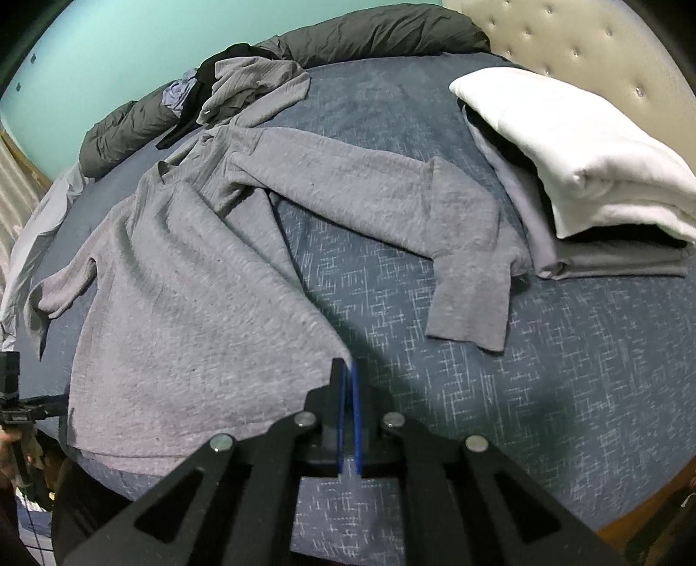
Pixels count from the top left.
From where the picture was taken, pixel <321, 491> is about 14.4 centimeters away.
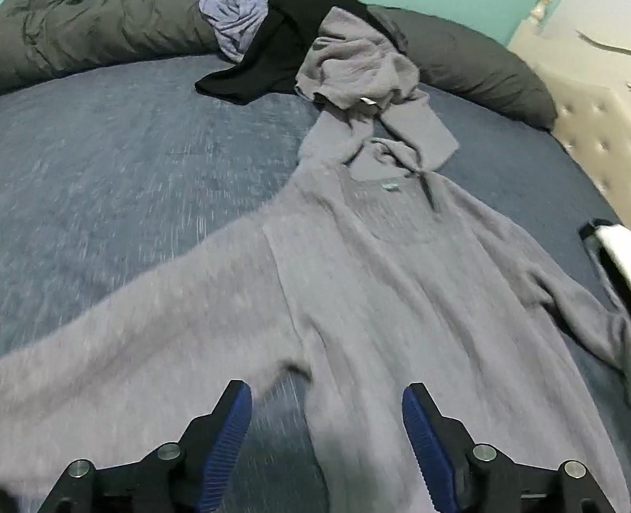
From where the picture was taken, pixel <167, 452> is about 6.6 centimeters away.
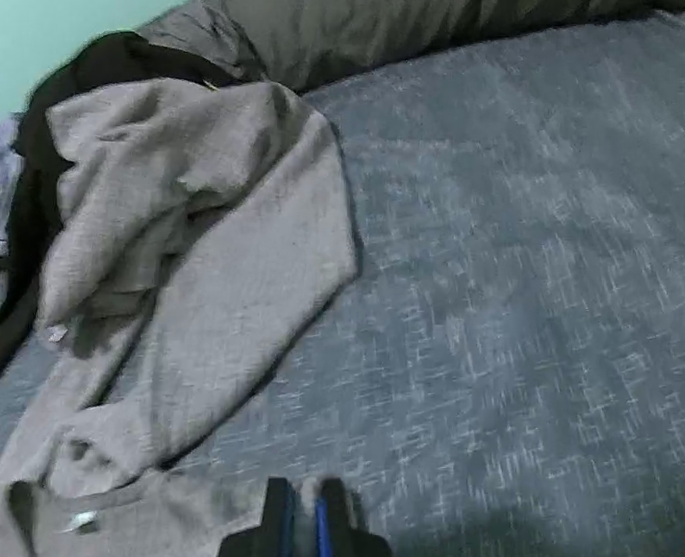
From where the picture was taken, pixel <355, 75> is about 53.9 centimeters away.
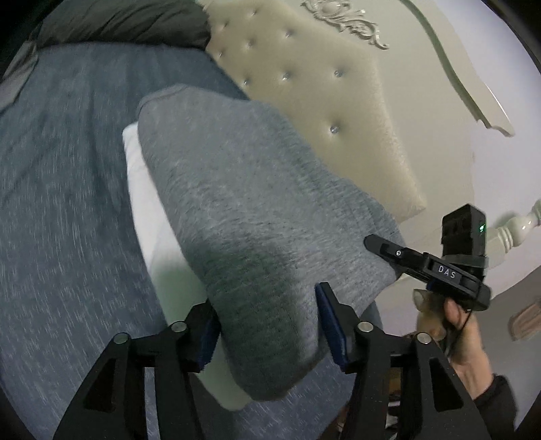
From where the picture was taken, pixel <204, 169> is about 16.4 centimeters away.
